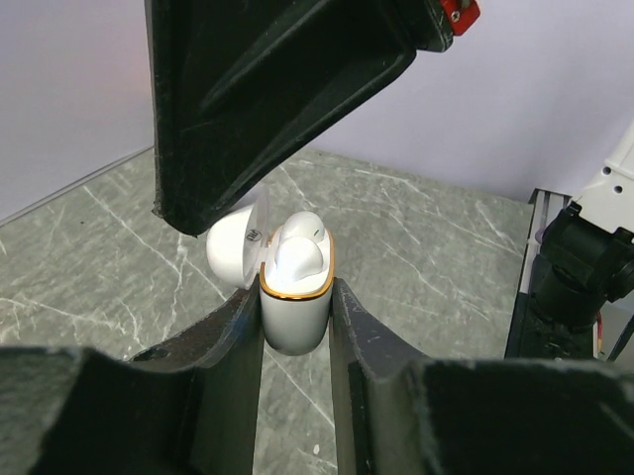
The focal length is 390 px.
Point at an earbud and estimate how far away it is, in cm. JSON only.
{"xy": [298, 256], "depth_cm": 11.7}
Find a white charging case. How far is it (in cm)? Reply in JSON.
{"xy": [241, 249], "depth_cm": 11.5}
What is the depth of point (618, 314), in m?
0.465
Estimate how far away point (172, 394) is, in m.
0.051
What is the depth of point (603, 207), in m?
0.344
